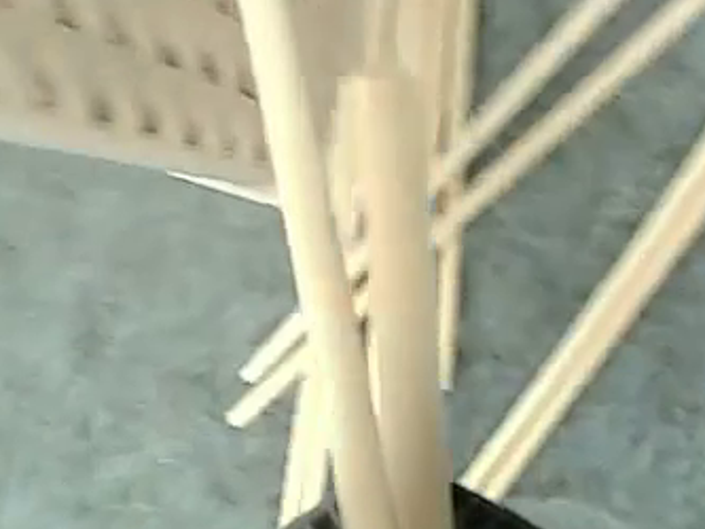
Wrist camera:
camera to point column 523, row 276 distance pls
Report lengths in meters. Point column 523, row 276 sits about 0.264 meters away.
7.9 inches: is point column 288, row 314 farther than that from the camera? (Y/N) Y
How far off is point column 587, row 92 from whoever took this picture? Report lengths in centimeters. The depth is 25.5 centimeters.
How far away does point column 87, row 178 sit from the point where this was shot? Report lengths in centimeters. 33.3 centimeters from the camera.
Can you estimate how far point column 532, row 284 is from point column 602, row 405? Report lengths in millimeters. About 39 millimeters.
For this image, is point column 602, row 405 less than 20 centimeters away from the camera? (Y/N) N
